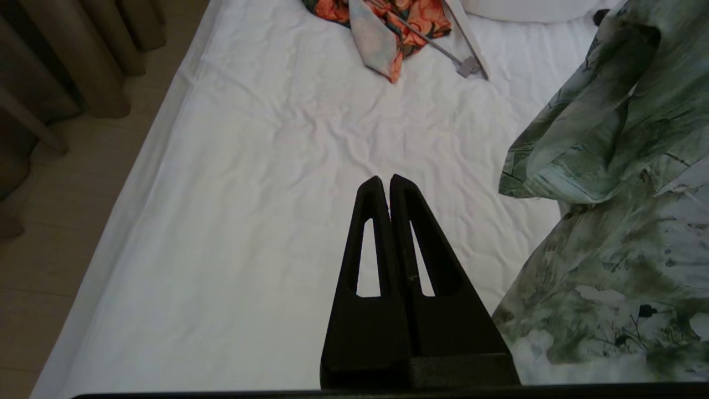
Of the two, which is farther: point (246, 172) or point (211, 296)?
point (246, 172)

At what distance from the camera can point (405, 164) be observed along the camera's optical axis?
2.318ft

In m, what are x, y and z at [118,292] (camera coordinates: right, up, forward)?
(-0.349, -0.134, 0.521)

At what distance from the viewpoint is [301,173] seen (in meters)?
0.659

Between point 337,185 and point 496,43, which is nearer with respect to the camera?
point 337,185

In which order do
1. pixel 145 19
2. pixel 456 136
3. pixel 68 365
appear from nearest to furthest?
pixel 68 365
pixel 456 136
pixel 145 19

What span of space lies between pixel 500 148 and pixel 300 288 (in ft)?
1.667

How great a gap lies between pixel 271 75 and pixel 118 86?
0.854 m

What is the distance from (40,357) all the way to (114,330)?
773mm

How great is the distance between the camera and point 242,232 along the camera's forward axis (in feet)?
1.940

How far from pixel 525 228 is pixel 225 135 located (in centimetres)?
59.0

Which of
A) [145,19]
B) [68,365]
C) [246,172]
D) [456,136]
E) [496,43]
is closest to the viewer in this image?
[68,365]

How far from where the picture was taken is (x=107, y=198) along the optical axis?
4.015 ft

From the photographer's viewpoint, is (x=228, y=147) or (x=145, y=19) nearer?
(x=228, y=147)

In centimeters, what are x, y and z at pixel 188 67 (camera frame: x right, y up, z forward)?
(-34.5, 27.8, 73.2)

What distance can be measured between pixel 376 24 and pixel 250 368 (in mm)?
758

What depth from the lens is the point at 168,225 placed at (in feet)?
1.884

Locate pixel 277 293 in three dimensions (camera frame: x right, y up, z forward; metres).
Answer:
(-0.121, -0.143, 0.558)

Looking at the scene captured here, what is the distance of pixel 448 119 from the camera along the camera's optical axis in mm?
778

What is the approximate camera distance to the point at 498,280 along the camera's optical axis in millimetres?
613

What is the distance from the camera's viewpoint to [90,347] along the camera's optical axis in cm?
48.7

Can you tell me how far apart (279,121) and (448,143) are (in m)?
0.350

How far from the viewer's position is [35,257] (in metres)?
1.102
